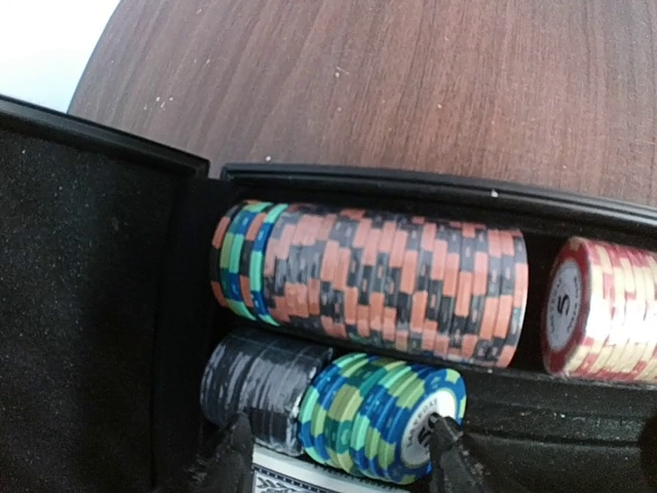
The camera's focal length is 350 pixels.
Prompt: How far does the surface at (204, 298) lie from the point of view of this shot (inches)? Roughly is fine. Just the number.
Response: 4

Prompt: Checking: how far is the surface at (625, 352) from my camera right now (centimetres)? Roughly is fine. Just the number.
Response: 6

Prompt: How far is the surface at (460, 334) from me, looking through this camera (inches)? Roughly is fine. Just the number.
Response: 3

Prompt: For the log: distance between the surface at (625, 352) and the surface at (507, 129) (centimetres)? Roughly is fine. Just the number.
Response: 9

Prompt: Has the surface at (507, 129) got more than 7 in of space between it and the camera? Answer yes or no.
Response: No.

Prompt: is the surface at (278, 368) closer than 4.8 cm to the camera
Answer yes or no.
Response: No.

